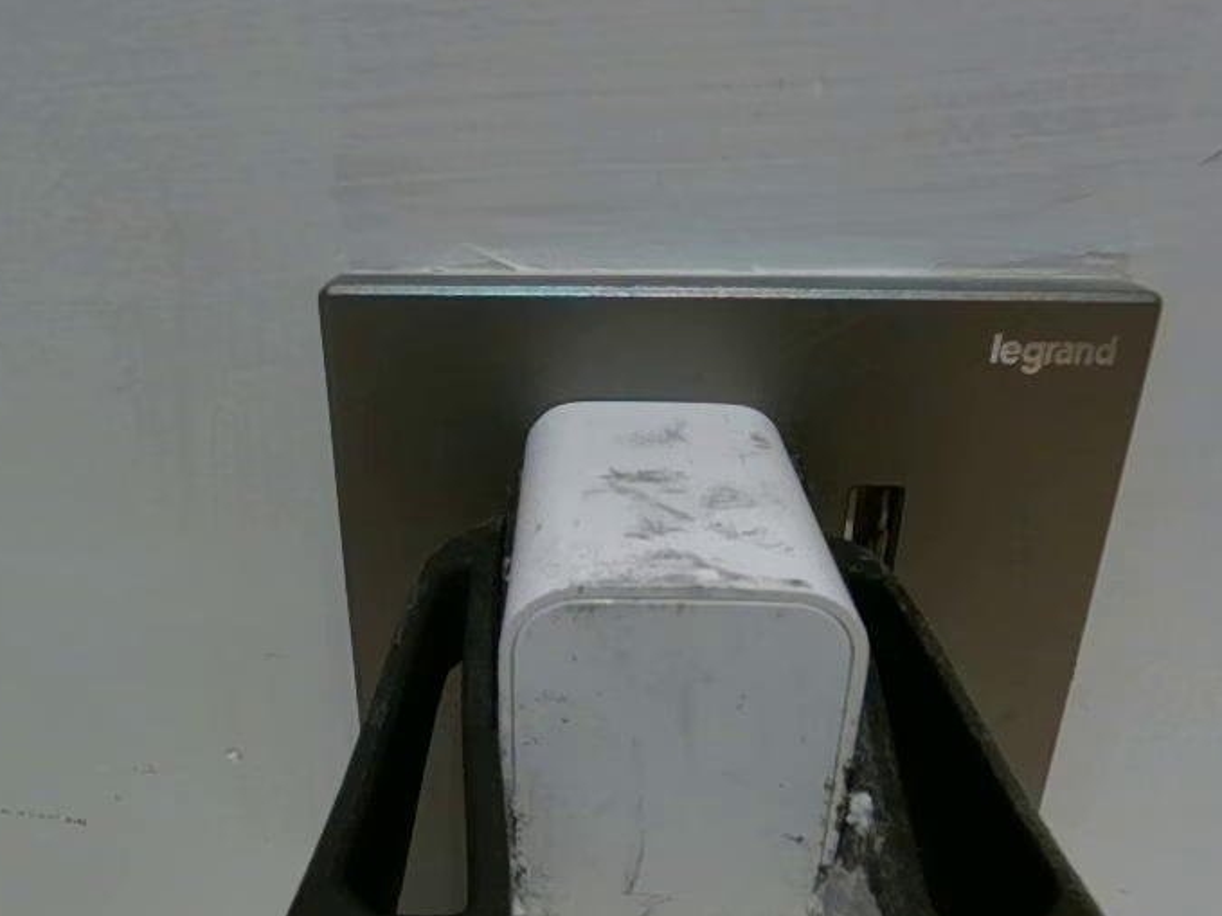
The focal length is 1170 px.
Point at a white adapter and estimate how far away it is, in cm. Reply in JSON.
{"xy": [681, 749], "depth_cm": 10.1}
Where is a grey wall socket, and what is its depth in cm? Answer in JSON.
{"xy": [1017, 497], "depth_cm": 13.1}
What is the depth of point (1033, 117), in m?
0.121
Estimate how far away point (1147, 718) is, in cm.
15.2
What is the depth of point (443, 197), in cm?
12.8
